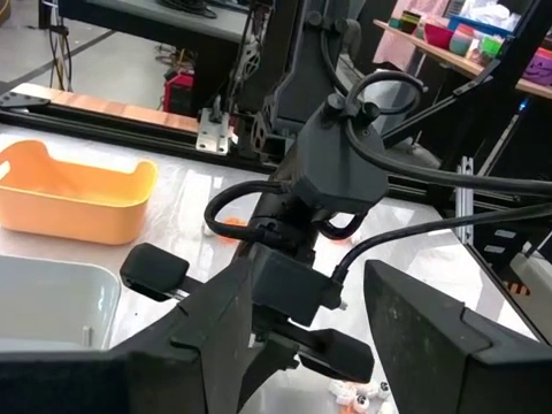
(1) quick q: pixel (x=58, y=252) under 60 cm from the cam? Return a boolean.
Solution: true
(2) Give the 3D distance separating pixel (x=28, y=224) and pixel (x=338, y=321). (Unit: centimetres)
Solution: 32.4 cm
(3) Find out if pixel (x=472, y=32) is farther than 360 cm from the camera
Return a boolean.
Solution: false
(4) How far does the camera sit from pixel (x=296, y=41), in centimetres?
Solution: 31.6 cm
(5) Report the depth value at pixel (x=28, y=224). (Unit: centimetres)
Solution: 36.1 cm
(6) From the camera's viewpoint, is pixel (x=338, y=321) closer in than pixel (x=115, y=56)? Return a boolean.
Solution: true
